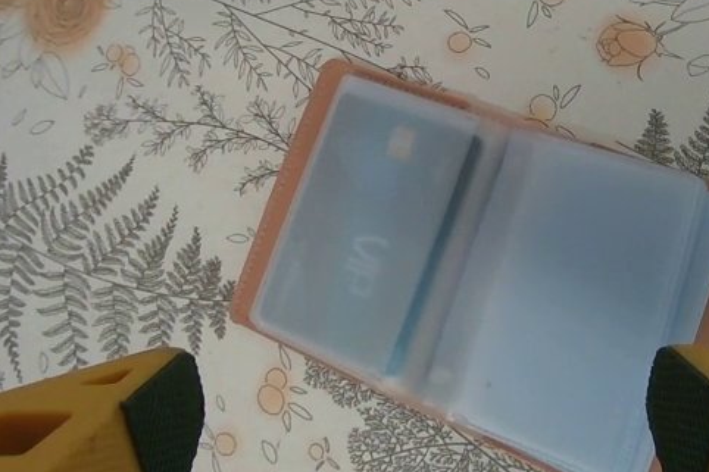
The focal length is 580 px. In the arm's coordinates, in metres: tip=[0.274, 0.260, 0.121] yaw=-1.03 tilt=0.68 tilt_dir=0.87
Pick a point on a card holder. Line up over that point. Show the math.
Card holder: at (494, 269)
Going straight down, the gripper lands at: (502, 323)
Offset right in the image ~ -0.001 m
Offset up in the image ~ 0.017 m
Image right, in the arm's axes = (cos(yaw), sin(yaw)) = (cos(-1.03), sin(-1.03)) = (0.515, -0.857)
Image up, in the arm's axes = (-sin(yaw), cos(yaw)) = (0.857, 0.515)
Move = offset right * image right + offset up * image up = -0.001 * (0.515, -0.857) + 0.017 * (0.857, 0.515) = (0.014, 0.010) m
Target = tip + move = (0.274, 0.260) + (0.014, 0.010) = (0.288, 0.270) m
Distance to move = sqrt(0.014**2 + 0.010**2) = 0.017 m
Already lined up (within 0.02 m)? 0.017 < 0.02, so yes
